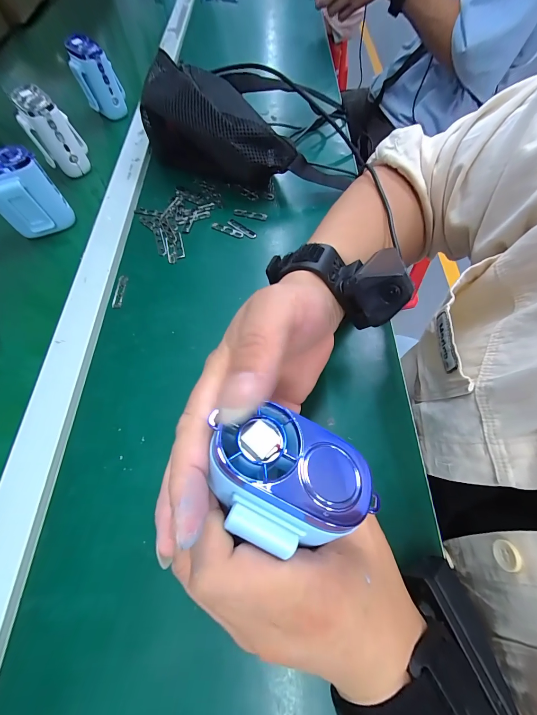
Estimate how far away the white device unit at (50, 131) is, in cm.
38.4
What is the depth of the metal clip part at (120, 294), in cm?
31.4
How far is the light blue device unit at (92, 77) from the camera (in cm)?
44.8
